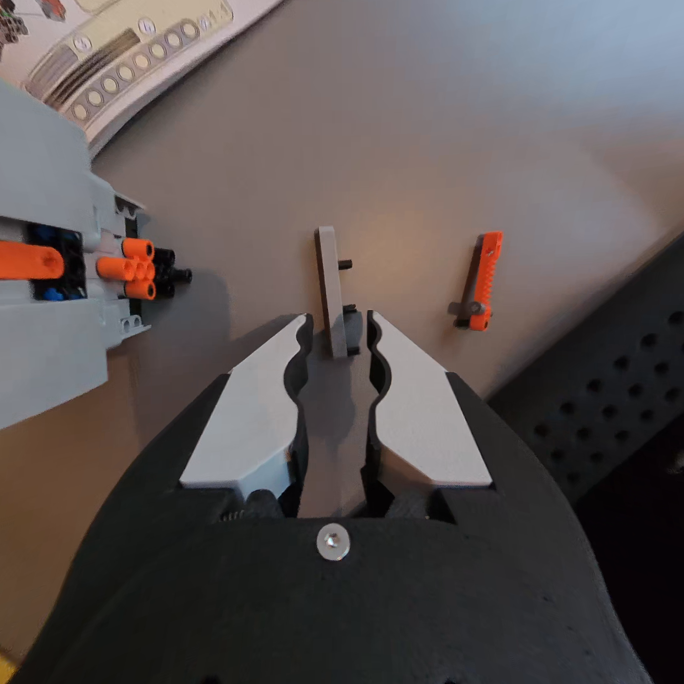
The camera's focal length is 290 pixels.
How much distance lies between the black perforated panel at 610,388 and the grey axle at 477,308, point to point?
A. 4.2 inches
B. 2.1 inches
A.
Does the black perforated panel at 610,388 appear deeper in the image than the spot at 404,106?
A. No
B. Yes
B.
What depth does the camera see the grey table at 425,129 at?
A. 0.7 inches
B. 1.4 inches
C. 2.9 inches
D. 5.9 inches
D.
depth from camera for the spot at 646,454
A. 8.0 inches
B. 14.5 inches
A.
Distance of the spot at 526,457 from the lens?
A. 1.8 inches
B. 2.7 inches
B.
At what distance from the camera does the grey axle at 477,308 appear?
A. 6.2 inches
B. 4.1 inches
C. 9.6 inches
A.
